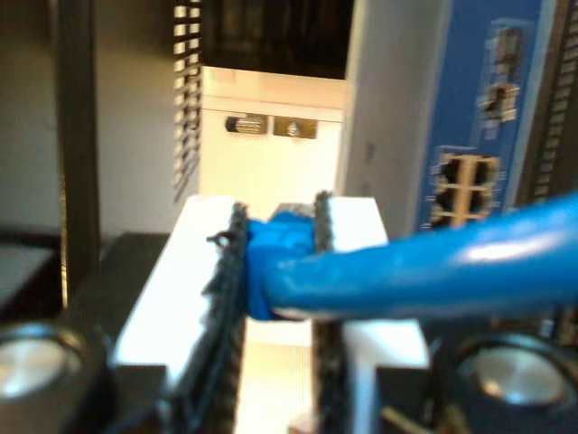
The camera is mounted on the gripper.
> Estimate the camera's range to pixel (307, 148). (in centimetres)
227.4 centimetres
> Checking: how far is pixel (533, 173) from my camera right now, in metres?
0.260 metres
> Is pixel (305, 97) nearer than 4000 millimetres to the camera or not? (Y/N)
Y
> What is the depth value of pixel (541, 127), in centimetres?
25.4 centimetres
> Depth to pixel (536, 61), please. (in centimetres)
24.9 centimetres
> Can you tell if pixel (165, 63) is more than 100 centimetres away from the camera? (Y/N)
N
